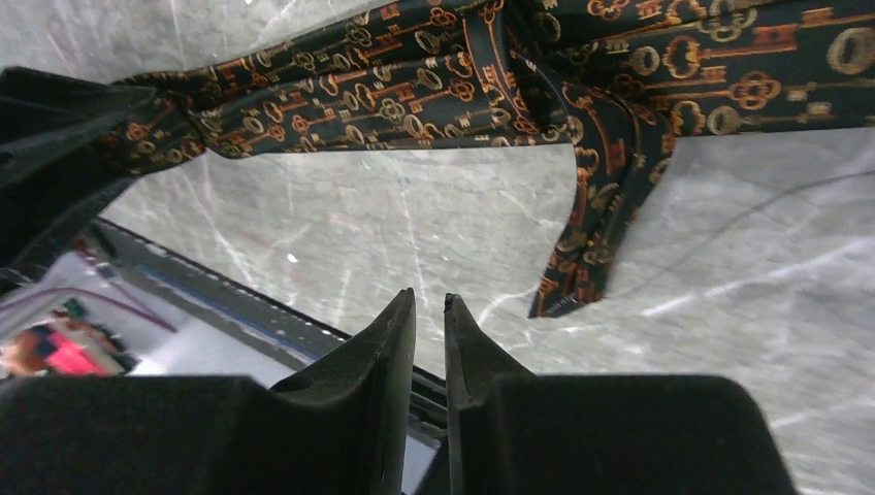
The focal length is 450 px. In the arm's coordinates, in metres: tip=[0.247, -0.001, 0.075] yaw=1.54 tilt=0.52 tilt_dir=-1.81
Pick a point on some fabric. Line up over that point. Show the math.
Fabric: at (609, 76)
Spot straight below the gripper: (511, 191)
Offset right in the image ≈ 0.029 m
Offset up in the image ≈ 0.059 m
Image right, in the arm's axes = (cos(yaw), sin(yaw)) = (cos(1.54), sin(1.54)) = (0.031, 1.000)
Image up, in the arm's axes = (-sin(yaw), cos(yaw)) = (-1.000, 0.031)
Move = offset right × image right + offset up × image up = 0.029 × (0.031, 1.000) + 0.059 × (-1.000, 0.031) = (-0.058, 0.031) m
Target = tip + move = (0.247, -0.001) + (-0.058, 0.031) = (0.189, 0.030) m
Length of the move = √((-0.058)² + 0.031²) = 0.066 m
Lined up already (within 0.02 m)? 0.066 ≥ 0.02, so no
